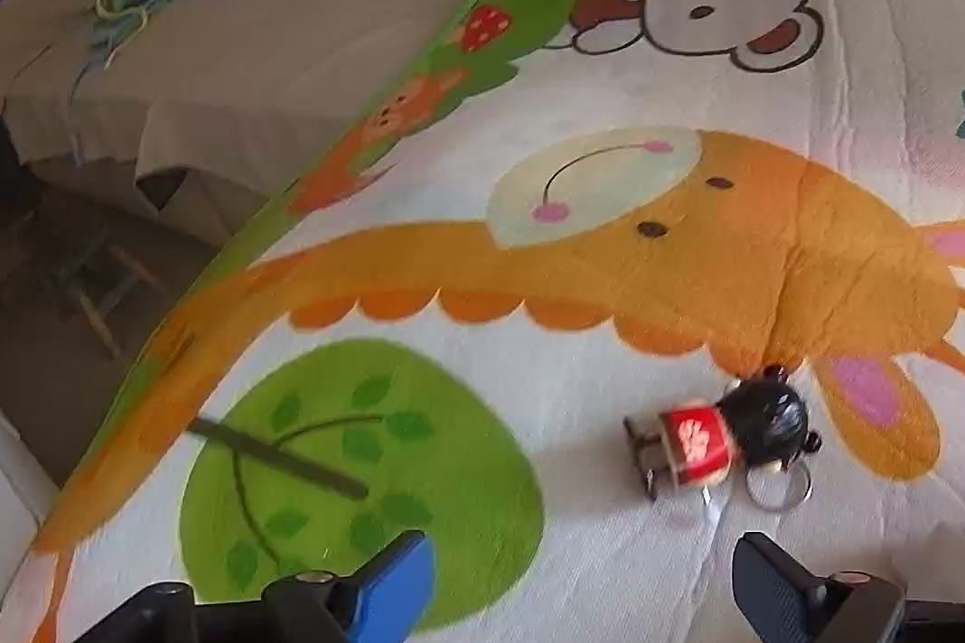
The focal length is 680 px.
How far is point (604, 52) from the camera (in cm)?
51.2
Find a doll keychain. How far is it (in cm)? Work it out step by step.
Location: (760, 427)
Opposite edges: (643, 486), (811, 428)
Apparent size = sqrt((811 - 643)^2 + (486 - 428)^2) = 178 px
True size ≈ 6.4 cm
Distance = focal length * true size / apparent size = 680 * 6.4 / 178 = 24.4 cm
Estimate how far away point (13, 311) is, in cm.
117.7
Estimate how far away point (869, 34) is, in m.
0.369
